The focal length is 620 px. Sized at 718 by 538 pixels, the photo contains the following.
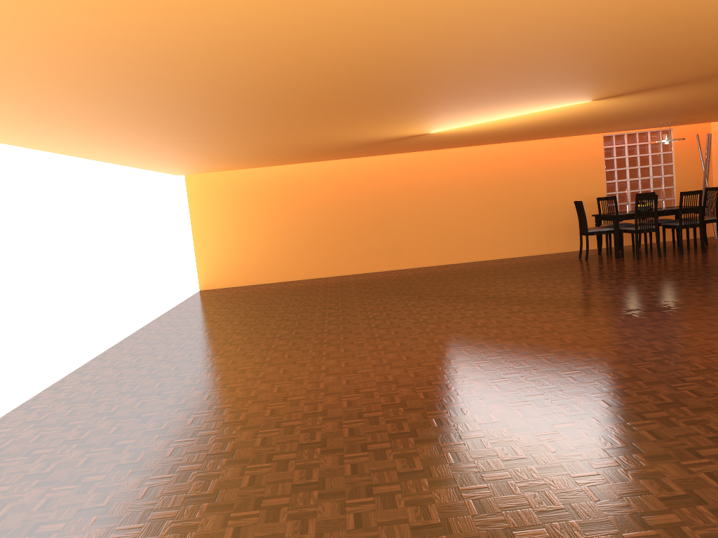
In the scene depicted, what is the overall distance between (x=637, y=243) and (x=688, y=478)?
6320 millimetres

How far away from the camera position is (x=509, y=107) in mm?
4980

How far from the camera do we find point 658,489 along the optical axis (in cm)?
215

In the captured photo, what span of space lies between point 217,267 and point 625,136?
6486 millimetres

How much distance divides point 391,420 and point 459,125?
3630 mm

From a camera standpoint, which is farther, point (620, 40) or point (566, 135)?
point (566, 135)

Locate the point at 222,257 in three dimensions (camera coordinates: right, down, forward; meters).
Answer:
(-2.06, -0.17, 9.38)

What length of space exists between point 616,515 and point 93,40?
2329mm

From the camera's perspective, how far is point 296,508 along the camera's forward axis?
89.3 inches

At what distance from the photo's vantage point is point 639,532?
74.7 inches

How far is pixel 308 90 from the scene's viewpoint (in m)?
3.37

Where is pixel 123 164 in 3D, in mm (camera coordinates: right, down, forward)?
(-2448, -1080, 6451)

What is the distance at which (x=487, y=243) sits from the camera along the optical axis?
9.52 meters

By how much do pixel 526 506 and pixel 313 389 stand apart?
5.94 ft

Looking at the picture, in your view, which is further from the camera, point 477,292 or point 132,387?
point 477,292

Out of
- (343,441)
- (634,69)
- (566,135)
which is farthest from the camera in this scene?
(566,135)

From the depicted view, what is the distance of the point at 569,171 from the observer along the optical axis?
31.0ft

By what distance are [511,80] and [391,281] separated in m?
4.73

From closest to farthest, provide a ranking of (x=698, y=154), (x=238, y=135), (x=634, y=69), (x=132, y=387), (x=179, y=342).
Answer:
(x=634, y=69), (x=132, y=387), (x=238, y=135), (x=179, y=342), (x=698, y=154)

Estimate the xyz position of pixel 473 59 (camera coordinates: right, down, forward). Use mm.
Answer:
(557, -1018, 3023)

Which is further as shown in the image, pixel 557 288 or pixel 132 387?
pixel 557 288

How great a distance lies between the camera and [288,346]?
4973 mm

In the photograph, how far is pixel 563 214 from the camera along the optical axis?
31.2ft
